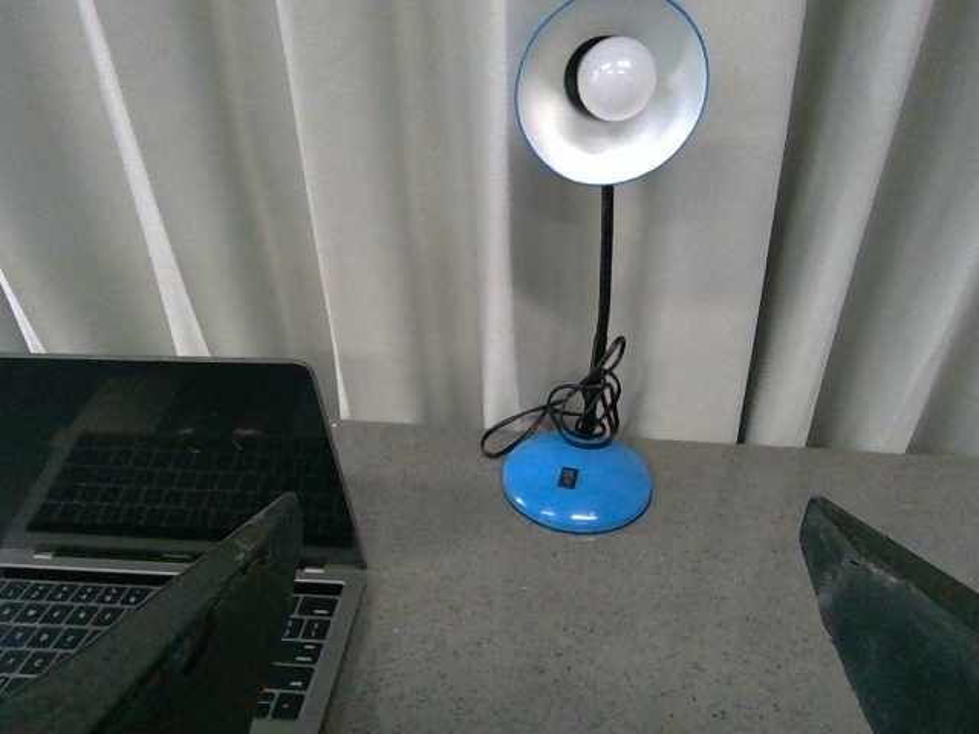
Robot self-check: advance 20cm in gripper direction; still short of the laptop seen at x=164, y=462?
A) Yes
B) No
A) Yes
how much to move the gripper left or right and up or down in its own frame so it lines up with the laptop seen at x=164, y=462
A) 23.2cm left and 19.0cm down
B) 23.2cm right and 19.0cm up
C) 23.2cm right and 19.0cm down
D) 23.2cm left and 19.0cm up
A) 23.2cm left and 19.0cm down
